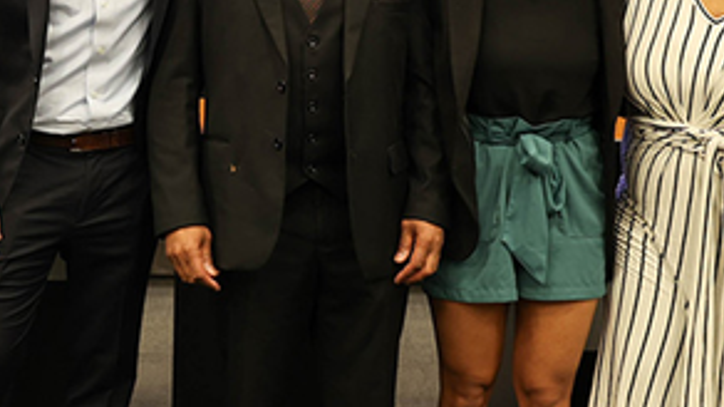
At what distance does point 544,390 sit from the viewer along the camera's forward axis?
2.32 metres

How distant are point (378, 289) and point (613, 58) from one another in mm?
639

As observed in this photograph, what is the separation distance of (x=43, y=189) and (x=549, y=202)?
1.00 meters

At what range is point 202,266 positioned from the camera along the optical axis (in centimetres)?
211

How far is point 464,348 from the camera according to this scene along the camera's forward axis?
7.50ft

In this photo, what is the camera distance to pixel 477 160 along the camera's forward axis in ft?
7.27

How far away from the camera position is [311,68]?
2065 millimetres

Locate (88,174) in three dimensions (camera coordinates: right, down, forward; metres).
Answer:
(-0.55, -0.05, 2.12)

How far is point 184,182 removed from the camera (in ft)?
6.82

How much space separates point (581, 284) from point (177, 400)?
1057 mm

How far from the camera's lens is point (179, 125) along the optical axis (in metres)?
2.09

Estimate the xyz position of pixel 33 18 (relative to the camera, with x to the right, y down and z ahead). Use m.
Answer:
(-0.63, -0.35, 2.01)

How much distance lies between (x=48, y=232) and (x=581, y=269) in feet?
3.47

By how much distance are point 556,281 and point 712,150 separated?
39cm

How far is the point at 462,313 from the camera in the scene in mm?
2265

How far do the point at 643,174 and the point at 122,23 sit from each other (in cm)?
110

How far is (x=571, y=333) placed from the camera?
229 centimetres

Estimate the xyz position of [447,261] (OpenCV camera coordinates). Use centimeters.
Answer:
(16, 11, 224)
